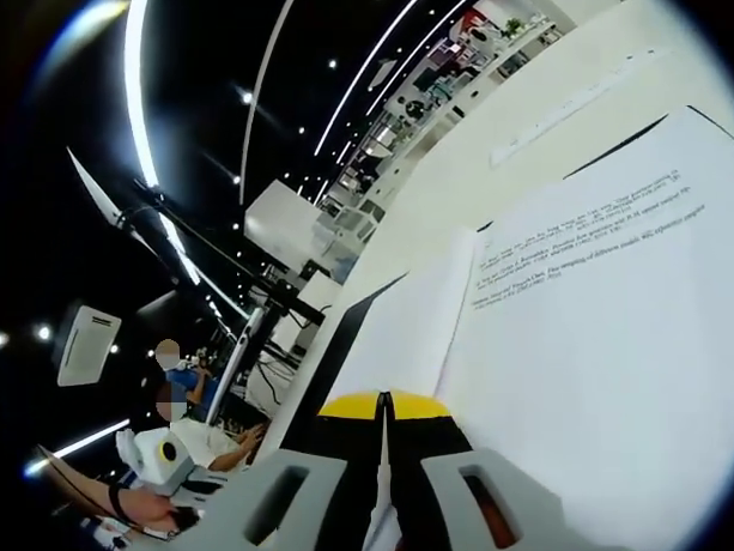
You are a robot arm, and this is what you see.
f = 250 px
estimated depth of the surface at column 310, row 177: 210.0 inches
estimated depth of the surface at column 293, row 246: 167.0 inches
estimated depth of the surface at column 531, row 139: 8.8 inches
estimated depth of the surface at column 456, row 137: 25.1 inches
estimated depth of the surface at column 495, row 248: 6.6 inches
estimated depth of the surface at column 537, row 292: 4.3 inches
